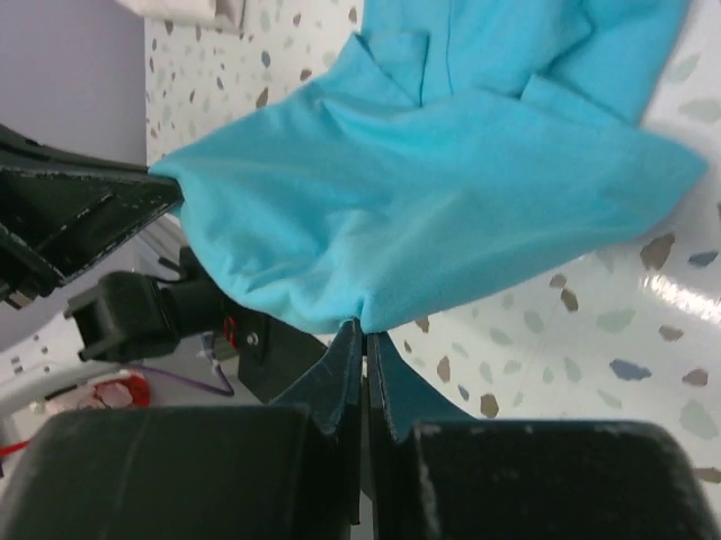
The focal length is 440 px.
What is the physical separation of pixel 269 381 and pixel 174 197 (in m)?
0.299

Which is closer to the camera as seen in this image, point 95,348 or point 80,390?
point 95,348

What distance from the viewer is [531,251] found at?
0.610 ft

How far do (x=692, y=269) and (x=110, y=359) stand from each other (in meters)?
0.468

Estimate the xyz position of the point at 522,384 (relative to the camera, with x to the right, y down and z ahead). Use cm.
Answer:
(9.9, 6.9, 28.5)

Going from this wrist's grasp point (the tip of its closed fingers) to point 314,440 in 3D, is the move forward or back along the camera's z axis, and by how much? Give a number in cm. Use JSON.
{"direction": "back", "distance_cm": 10.9}

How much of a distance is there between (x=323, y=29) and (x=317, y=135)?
0.402 ft

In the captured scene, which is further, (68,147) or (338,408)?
(68,147)

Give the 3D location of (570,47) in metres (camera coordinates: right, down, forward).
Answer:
(0.101, -0.116, 0.221)

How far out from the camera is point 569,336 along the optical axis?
258mm

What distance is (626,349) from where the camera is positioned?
237mm

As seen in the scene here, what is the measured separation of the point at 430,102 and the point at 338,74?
0.256 feet

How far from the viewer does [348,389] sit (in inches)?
3.41

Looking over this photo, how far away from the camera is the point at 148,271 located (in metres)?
0.699

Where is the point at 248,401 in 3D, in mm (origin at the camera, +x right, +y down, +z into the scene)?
(-148, 152, 541)

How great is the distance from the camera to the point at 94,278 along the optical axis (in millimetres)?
699

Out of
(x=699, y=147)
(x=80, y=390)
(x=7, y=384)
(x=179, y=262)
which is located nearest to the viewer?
(x=699, y=147)

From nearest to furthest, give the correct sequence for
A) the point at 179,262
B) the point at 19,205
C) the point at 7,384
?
the point at 19,205 < the point at 7,384 < the point at 179,262

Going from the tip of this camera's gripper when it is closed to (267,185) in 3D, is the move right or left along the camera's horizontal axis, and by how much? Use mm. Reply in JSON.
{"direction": "left", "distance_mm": 52}

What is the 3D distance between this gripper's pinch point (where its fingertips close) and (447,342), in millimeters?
183

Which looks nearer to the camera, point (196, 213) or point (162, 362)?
point (196, 213)

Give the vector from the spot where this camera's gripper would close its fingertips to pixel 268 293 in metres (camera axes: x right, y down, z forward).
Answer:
(-0.040, -0.011, 0.034)

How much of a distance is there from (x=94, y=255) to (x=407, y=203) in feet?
0.572

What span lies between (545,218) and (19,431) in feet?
2.474

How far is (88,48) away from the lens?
1.842 ft

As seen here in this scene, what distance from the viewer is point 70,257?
240 mm

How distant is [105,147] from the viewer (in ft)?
2.062
